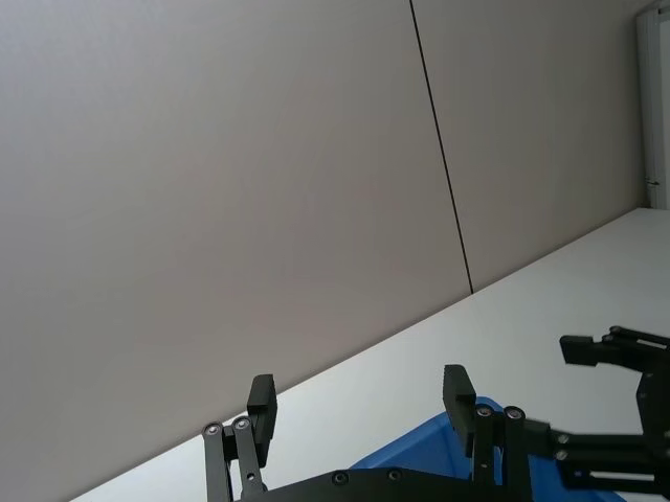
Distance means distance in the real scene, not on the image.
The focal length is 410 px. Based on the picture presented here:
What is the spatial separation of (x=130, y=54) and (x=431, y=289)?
512 mm

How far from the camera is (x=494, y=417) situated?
155 millimetres

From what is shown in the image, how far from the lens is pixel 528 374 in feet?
1.584

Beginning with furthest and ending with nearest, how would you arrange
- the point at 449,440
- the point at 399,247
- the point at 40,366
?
the point at 399,247
the point at 40,366
the point at 449,440

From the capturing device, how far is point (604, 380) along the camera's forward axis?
0.443m

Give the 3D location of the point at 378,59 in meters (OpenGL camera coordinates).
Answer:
(0.056, 0.252, -0.556)

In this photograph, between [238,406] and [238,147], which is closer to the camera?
[238,147]

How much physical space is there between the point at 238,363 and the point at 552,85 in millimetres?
658

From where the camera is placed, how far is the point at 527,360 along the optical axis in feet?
1.661

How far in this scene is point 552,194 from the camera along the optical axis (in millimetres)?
721

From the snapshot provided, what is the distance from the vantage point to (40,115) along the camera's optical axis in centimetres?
42.1

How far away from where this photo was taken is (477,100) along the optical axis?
62.8 centimetres

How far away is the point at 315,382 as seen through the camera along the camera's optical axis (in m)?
0.576

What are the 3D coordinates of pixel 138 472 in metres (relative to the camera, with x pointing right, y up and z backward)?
(-0.242, -0.277, -0.498)

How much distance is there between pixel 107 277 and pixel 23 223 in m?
0.098

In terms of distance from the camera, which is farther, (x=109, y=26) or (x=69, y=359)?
(x=69, y=359)

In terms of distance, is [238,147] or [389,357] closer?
[238,147]

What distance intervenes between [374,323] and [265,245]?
0.209 meters

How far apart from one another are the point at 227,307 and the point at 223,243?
85 millimetres

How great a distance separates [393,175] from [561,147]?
13.26 inches

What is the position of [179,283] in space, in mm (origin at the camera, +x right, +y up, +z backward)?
(-191, -47, -501)

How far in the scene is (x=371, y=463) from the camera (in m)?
0.332

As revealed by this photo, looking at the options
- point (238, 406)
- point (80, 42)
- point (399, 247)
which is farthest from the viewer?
point (399, 247)
